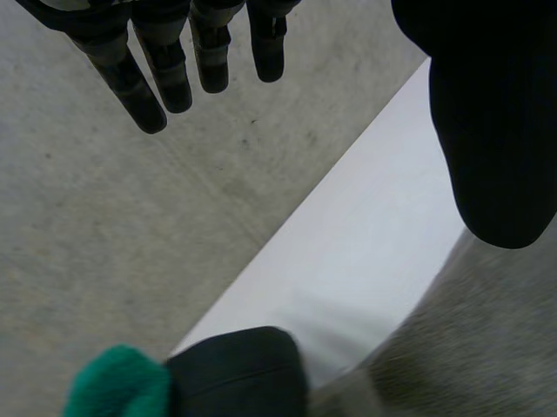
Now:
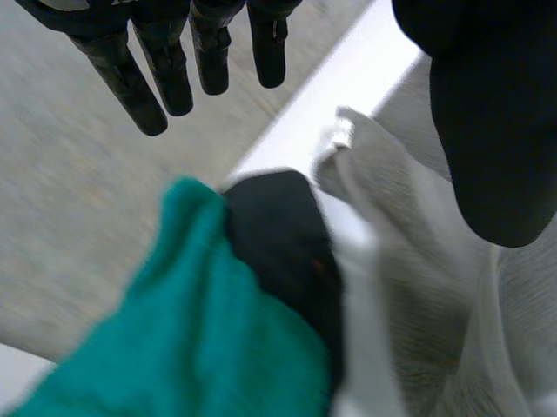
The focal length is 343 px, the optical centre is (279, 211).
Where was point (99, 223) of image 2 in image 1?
[35, 373]
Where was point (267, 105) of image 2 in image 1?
[253, 232]
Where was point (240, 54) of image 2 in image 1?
[226, 181]
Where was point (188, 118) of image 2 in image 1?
[164, 246]
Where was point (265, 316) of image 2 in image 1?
out of view
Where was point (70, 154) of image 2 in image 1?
[16, 286]
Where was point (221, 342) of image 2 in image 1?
out of view
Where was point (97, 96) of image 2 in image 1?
[62, 222]
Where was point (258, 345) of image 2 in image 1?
out of view
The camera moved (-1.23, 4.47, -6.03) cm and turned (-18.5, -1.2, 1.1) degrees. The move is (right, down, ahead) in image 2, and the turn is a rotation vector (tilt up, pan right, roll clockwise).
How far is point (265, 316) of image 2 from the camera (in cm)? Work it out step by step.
Same point in image 1: out of view, so can't triangulate
Depth by eye ≈ 21.2 cm
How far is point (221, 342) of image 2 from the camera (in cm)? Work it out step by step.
Same point in image 1: out of view, so can't triangulate
Depth by eye ≈ 20.4 cm
